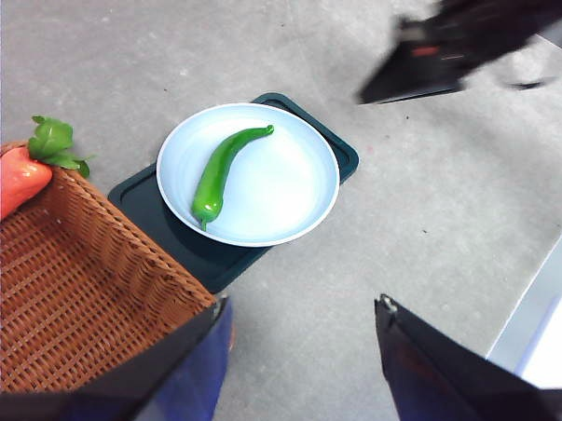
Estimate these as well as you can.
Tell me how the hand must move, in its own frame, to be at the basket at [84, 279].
Left: 20.3 centimeters, then down: 11.3 centimeters, then forward: 23.3 centimeters
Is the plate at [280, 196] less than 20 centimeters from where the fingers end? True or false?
False
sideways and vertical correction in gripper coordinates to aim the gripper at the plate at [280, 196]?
Left: 2.9 centimeters, then down: 6.8 centimeters
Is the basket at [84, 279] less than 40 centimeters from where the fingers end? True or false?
True
